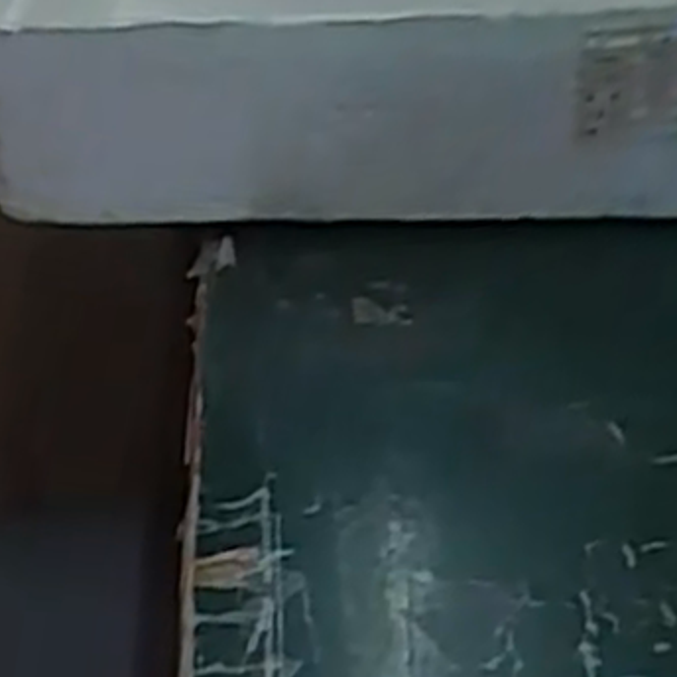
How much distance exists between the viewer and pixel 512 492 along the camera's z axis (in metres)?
0.529

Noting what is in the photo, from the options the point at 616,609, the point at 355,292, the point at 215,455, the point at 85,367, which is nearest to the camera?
the point at 616,609

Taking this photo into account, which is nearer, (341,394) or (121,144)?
(341,394)

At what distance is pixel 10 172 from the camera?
700mm

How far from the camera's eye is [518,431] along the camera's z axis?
22.01 inches

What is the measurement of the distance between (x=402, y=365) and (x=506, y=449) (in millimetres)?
66

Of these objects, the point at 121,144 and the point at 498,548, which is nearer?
the point at 498,548

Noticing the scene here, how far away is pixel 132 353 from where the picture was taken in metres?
1.590

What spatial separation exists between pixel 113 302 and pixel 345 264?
0.857 m

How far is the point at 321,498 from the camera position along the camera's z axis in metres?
0.529

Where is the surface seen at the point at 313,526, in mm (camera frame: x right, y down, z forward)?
(-9, 68, 521)

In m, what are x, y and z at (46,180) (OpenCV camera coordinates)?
(-0.144, -0.078, 0.709)

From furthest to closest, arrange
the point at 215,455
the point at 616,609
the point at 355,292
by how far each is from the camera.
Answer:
1. the point at 355,292
2. the point at 215,455
3. the point at 616,609

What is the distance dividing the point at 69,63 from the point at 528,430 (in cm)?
26.9

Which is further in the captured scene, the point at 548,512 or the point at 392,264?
the point at 392,264

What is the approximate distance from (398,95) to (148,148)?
4.69 inches

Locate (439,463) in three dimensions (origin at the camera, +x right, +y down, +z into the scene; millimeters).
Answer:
(38, 47, 543)

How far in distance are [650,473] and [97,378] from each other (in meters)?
1.173

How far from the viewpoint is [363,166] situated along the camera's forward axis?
0.692 m

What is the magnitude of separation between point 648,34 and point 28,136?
0.932 ft

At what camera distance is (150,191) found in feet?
2.311

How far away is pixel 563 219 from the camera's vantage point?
0.704m

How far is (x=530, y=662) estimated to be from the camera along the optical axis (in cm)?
46.2
